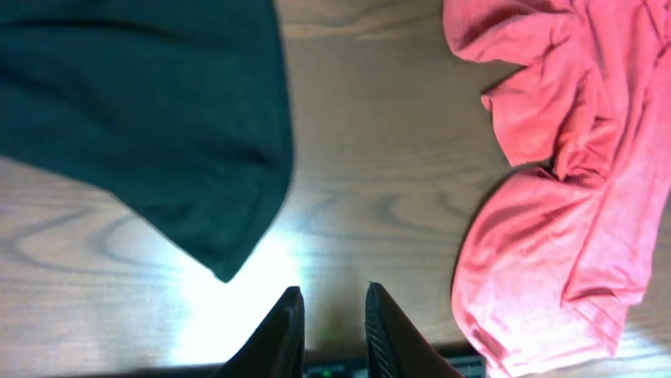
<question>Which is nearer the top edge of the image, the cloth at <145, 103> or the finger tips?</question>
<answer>The cloth at <145, 103> is closer to the top edge than the finger tips.</answer>
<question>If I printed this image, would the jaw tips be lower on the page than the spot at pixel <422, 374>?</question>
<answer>No.</answer>
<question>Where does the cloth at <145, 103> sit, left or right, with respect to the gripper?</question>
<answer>Left, no doubt.</answer>
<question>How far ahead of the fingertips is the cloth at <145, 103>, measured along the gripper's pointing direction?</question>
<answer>About 0.30 meters along the axis.</answer>
